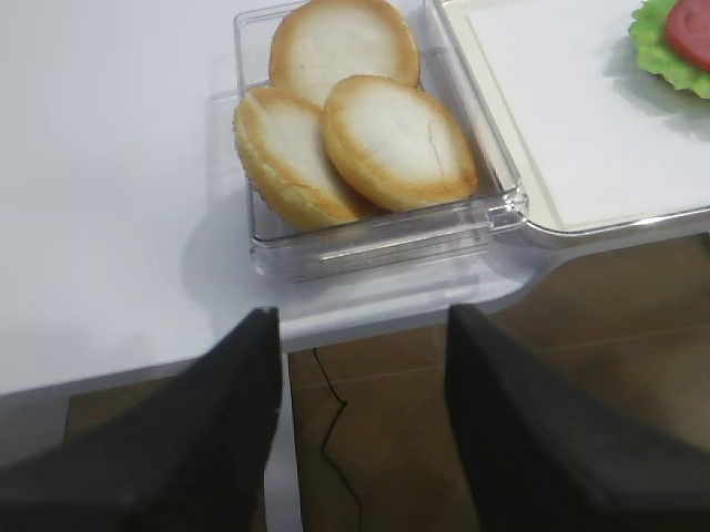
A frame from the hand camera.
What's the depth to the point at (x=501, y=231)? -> 28 cm
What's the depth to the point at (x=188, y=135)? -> 37 cm
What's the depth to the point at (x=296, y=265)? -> 27 cm
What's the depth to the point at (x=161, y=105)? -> 39 cm
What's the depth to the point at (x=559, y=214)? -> 31 cm
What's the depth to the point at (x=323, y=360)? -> 112 cm
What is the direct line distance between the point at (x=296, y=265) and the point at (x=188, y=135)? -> 16 cm
